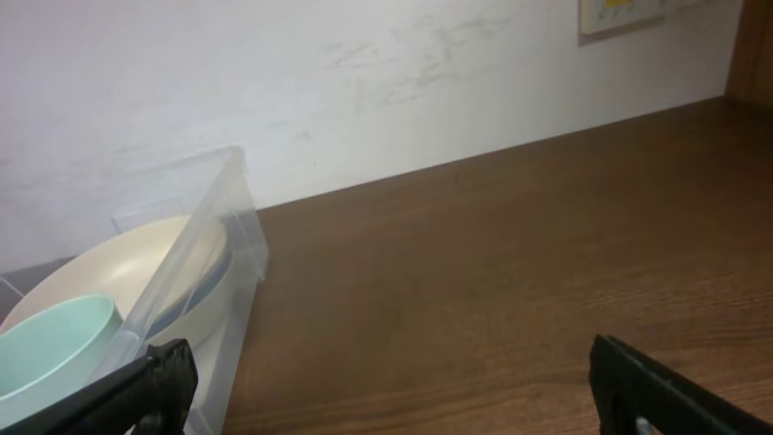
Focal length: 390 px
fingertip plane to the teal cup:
10.8 cm
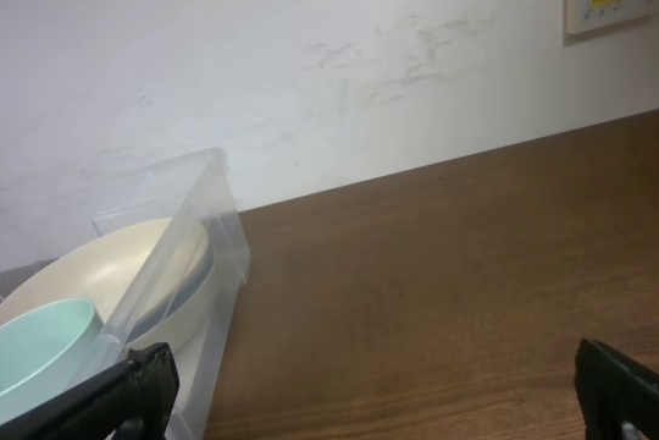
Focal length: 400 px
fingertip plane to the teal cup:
10.8 cm
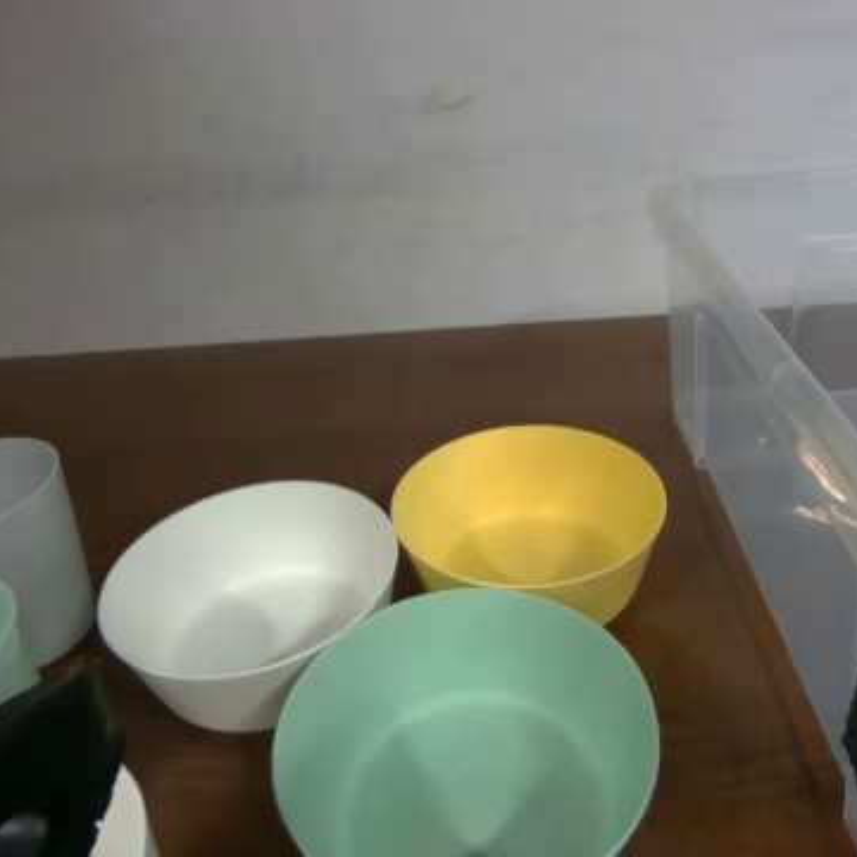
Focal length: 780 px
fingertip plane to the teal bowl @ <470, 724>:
14.0 cm
